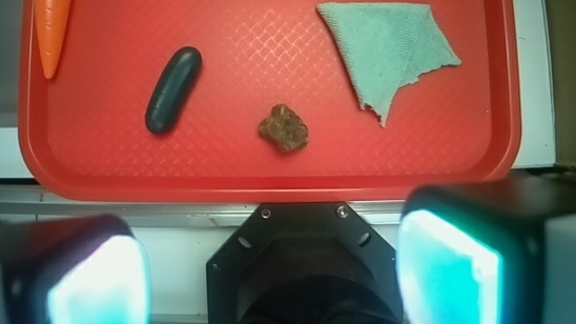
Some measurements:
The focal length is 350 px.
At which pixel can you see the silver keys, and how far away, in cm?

can't see any silver keys

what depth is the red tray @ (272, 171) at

28.3cm

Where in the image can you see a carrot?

(54, 1)

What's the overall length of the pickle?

7.4cm

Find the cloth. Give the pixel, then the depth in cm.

(390, 52), 28.7cm

